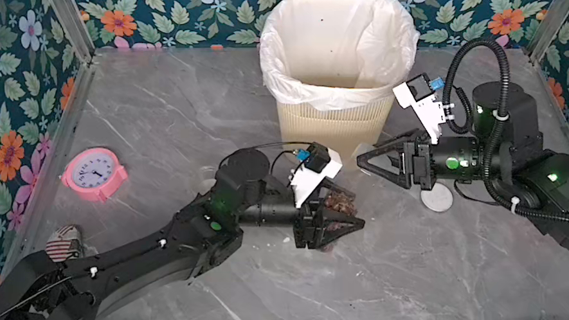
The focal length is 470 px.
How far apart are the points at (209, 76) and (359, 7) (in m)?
0.441
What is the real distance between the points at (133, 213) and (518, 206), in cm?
71.8
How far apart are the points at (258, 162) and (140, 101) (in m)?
0.598
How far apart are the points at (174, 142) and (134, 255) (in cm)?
53.8
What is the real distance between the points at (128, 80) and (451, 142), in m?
0.840
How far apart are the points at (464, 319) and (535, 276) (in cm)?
16.4
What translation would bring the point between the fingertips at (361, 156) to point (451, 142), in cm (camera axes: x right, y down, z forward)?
10.7, -2.6, -6.1
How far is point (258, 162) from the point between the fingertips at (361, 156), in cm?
15.0
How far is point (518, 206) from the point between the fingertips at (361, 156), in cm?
21.4
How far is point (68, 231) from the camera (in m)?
0.888
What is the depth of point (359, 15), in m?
0.916
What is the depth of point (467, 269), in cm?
87.5
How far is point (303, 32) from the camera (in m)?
0.955
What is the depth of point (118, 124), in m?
1.088
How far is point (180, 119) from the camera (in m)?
1.092
